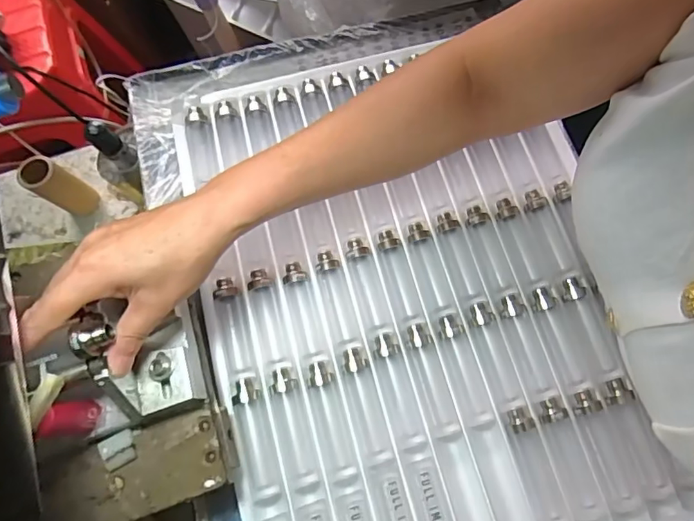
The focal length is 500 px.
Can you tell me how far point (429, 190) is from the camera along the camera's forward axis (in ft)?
1.42

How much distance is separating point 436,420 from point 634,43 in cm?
27.9

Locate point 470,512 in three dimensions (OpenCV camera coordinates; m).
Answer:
(0.092, 0.186, 0.370)

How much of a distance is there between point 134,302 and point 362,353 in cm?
16.9

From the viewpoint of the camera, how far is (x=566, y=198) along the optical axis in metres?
0.42

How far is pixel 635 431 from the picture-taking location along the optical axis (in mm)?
361

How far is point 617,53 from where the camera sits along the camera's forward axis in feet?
0.82

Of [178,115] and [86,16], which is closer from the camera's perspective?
[178,115]

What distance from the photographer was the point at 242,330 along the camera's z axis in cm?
41.4

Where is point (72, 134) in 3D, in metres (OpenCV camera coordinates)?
(-0.432, -0.201, 0.846)

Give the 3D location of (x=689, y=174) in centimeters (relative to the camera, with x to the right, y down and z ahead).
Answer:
(16.9, -4.2, 22.7)

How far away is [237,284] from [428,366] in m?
0.17

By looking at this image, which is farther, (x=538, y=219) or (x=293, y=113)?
(x=293, y=113)

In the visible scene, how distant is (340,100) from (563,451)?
0.36 m

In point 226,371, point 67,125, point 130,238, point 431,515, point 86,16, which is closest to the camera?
point 130,238

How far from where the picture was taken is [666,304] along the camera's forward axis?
255 mm

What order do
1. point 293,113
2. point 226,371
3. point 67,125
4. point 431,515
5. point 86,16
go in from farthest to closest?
point 86,16 > point 67,125 > point 293,113 > point 226,371 > point 431,515

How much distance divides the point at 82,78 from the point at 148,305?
0.72 metres

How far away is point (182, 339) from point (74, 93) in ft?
2.08

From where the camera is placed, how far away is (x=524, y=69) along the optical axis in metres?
0.29

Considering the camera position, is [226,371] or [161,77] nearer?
[226,371]

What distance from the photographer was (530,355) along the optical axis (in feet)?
1.26

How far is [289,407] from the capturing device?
392mm
